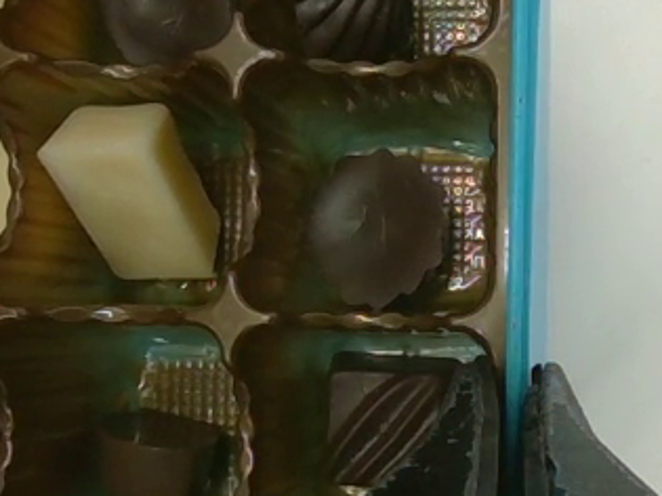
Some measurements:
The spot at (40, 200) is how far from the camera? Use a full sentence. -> As far as I can tell, the spot at (40, 200) is 7 inches from the camera.
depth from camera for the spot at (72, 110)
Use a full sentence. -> From where the picture was taken, the spot at (72, 110) is about 7 inches away.
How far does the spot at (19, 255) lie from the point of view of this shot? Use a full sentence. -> The camera is separated from the spot at (19, 255) by 7 inches.
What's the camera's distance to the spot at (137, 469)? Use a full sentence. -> The camera is separated from the spot at (137, 469) by 8 inches.
